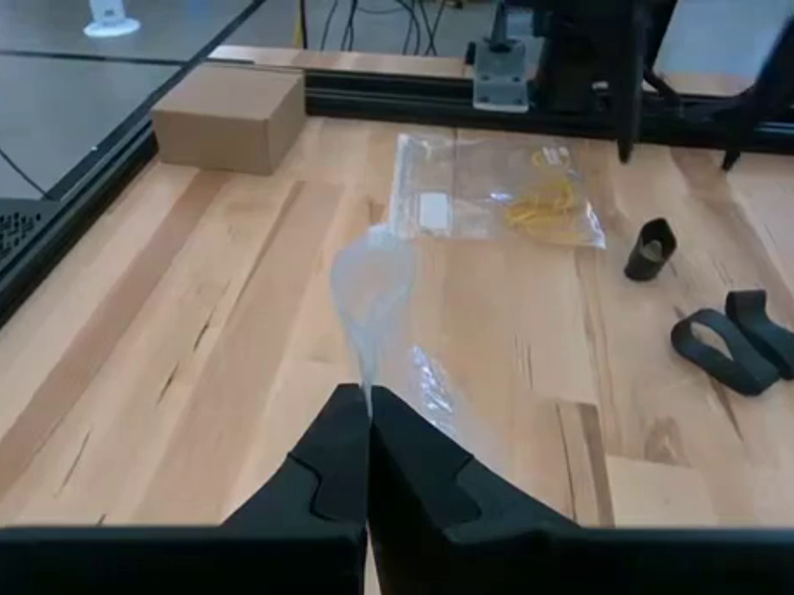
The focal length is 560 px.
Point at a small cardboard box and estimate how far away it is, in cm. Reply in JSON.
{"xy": [231, 113], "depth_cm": 46.1}
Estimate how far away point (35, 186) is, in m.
1.851
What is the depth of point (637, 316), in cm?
35.2
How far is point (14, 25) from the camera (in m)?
3.295
